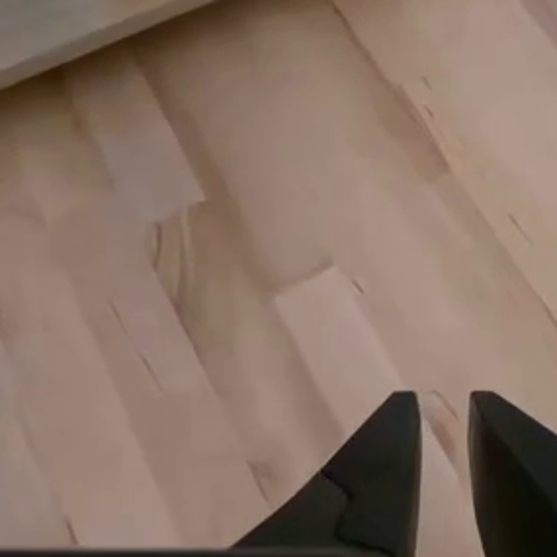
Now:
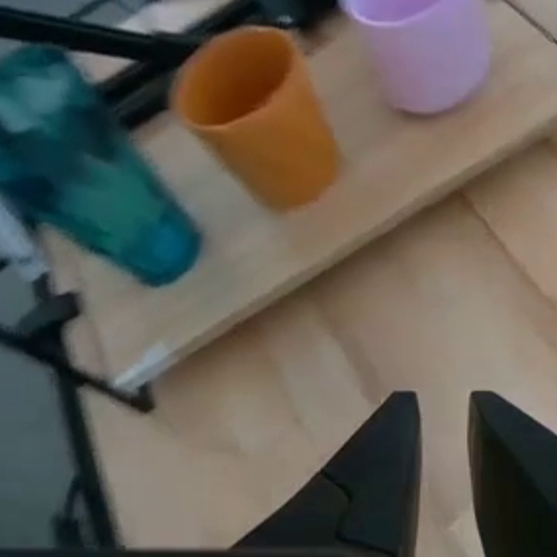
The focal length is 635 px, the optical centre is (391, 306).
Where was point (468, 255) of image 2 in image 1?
[316, 38]
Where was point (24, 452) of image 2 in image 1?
out of view
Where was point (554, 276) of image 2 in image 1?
[402, 70]
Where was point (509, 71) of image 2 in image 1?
out of view
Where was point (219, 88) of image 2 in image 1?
out of view
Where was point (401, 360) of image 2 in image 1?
[234, 136]
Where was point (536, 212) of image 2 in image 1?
[391, 5]
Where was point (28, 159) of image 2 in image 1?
out of view
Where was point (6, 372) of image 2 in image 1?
out of view
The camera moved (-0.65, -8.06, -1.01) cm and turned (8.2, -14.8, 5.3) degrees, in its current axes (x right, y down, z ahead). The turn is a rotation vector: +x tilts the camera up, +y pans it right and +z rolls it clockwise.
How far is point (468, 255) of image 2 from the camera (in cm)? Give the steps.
In image 1: (316, 38)
Lens distortion: small
Without the rotation = (316, 38) rotated by (-8.2, 14.8, -5.3) degrees = (461, 140)
Disparity in y = 140 - 255 = -115 px
Pixels from centre = 140 - 306 = -166 px
Depth = (focal length * move down - pixels from centre * move ahead) / disparity = (635 * (-8.06) - (-166) * (-1.01)) / (-115) = (-5118.1 - 167.66) / (-115) = -5285.76 / (-115) = 46.0 cm
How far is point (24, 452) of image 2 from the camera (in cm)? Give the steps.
In image 1: out of view, so can't triangulate
Depth by eye ~ 148.6 cm
